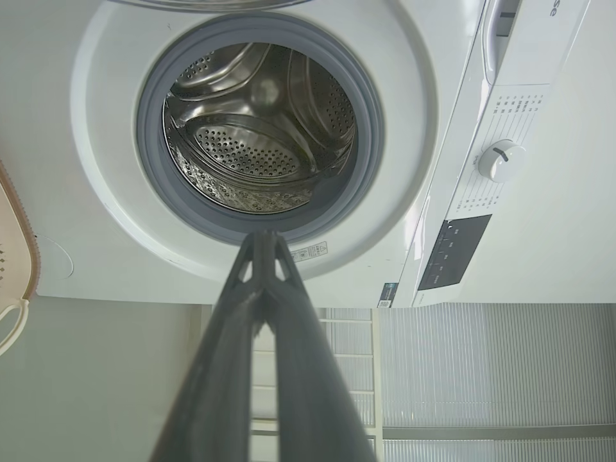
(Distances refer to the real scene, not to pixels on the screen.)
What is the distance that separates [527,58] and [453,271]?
0.348 meters

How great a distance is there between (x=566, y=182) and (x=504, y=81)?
22.7cm

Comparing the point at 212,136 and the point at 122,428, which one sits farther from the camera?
the point at 122,428

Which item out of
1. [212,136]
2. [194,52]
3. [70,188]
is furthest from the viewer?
[212,136]

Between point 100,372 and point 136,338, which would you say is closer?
point 100,372

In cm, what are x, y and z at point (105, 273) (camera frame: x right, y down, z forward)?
(-37.3, 7.9, 54.2)

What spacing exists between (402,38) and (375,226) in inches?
10.54

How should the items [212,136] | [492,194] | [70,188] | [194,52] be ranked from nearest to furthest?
[194,52], [70,188], [492,194], [212,136]

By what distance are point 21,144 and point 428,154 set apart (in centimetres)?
57.4

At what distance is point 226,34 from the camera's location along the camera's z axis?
36.3cm

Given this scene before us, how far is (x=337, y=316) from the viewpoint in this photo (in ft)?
6.139

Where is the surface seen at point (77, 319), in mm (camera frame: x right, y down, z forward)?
(-598, 234, 755)

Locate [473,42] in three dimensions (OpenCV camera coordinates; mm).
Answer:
(190, -218, 376)

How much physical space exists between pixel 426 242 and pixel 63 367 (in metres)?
0.862

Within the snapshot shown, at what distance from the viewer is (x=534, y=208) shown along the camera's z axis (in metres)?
0.553

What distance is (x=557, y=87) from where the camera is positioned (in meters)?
0.430

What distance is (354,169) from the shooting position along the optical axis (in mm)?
476

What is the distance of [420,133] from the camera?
44.3 cm

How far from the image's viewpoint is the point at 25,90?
35.3cm

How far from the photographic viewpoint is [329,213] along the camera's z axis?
51.5 centimetres

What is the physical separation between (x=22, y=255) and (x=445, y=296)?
72.8 centimetres

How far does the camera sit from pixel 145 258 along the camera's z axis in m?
0.525

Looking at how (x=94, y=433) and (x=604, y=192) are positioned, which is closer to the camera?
(x=604, y=192)
